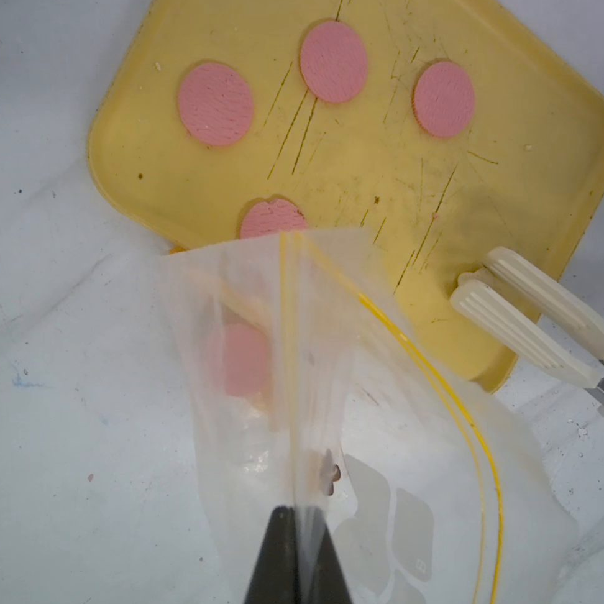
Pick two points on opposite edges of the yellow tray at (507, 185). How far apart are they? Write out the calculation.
Real size ≈ 31.1 cm
Edge pixels: (149, 10), (585, 229)
Size in the image = √((585 − 149)² + (229 − 10)²) = 488 px
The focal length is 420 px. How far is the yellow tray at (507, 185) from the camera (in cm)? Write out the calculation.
Distance from the camera = focal length × real size ÷ size in the image = 420 × 31.1 ÷ 488 = 26.8 cm
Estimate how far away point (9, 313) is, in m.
0.234
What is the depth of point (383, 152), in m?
0.265
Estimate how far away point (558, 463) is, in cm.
33.4
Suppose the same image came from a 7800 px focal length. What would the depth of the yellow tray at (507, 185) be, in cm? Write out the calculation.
Distance from the camera = focal length × real size ÷ size in the image = 7800 × 31.1 ÷ 488 = 497.1 cm
